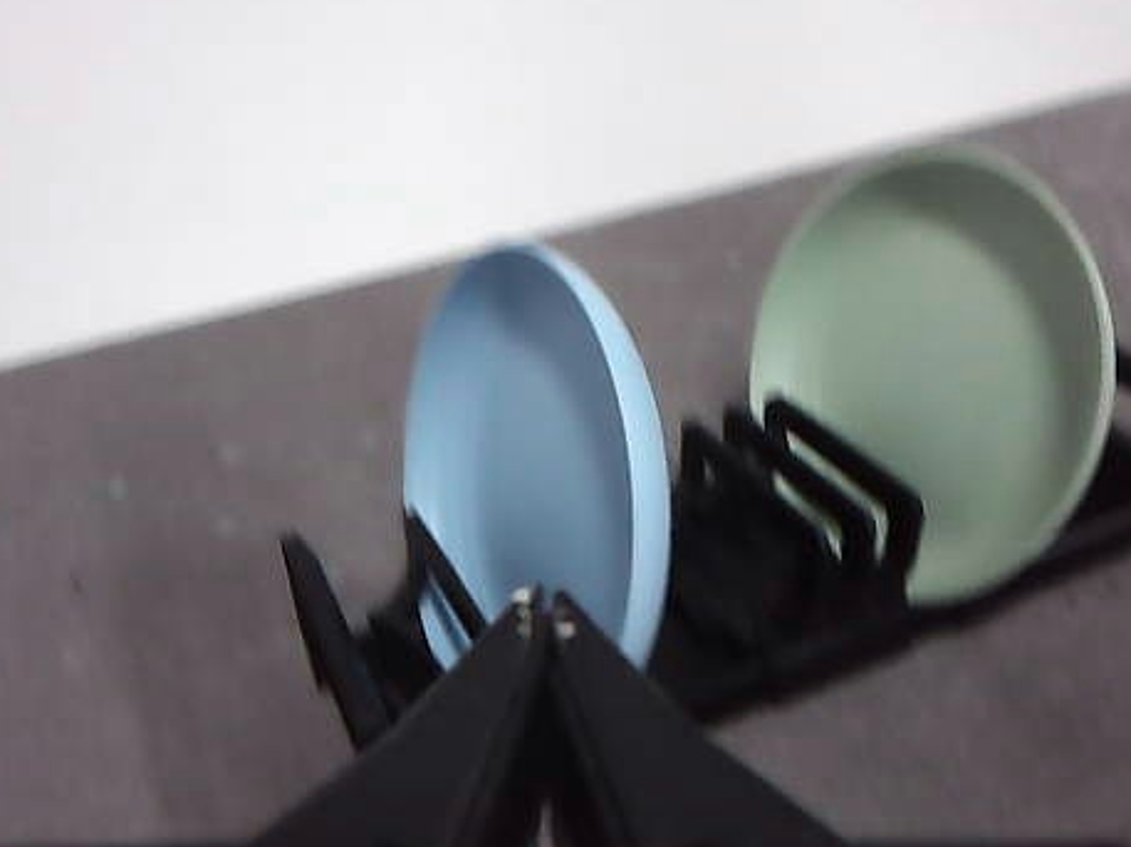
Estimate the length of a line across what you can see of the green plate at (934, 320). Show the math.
Real size ≈ 18.3 cm
Opposite edges: (823, 202), (1073, 509)
Size in pixels = √((1073 - 823)² + (509 - 202)²) = 396 px
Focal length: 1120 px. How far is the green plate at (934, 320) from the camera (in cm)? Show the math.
Depth = focal length · real size / size in pixels = 1120 · 18.3 / 396 = 51.8 cm
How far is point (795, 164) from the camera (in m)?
0.96
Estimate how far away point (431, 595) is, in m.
0.49
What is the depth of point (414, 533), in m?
0.47
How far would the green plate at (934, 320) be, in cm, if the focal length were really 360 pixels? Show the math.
Depth = focal length · real size / size in pixels = 360 · 18.3 / 396 = 16.6 cm
